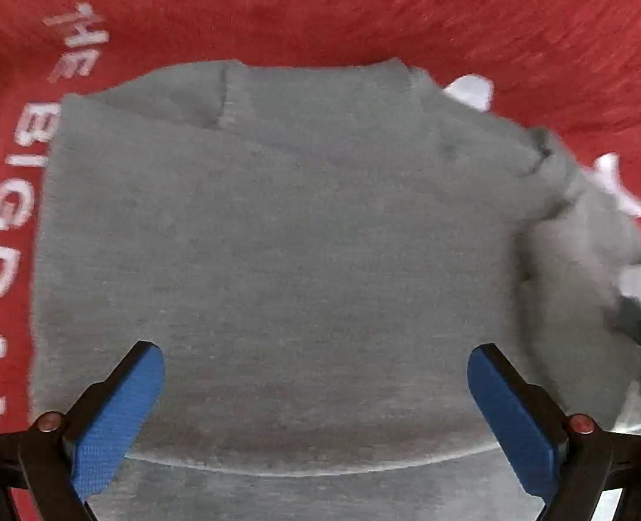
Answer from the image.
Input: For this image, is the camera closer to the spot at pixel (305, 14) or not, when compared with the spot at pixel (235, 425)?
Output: No
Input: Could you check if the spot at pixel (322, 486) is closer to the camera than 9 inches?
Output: Yes
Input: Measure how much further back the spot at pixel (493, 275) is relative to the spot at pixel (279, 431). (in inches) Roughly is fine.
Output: 2 inches
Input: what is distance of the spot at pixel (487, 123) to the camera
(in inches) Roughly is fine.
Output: 9 inches
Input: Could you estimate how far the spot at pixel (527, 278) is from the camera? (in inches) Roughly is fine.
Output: 8 inches
